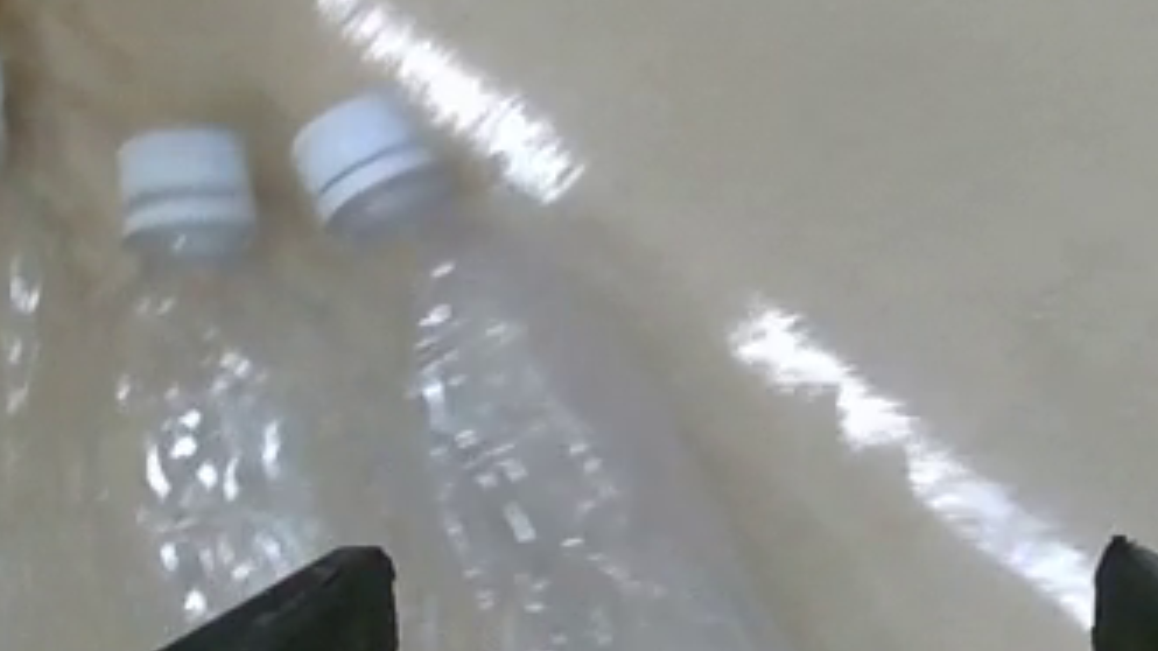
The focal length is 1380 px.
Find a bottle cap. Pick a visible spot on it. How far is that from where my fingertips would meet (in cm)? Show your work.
Where the fingertips would meet: pixel (738, 561), depth ≈ 14.9 cm
Bottle cap: pixel (183, 180), depth ≈ 32.2 cm
Forward = object depth - fingertip depth = 32.2 - 14.9 = 17.3 cm
Right of the fingertips ≈ -13.2 cm
Down from the fingertips ≈ -6.9 cm
Total distance = √(forward² + right² + down²) = √(17.3² + (-13.2)² + (-6.9)²) = 22.8 cm
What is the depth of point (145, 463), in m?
0.363
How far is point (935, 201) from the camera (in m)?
0.360
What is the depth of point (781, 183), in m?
0.361
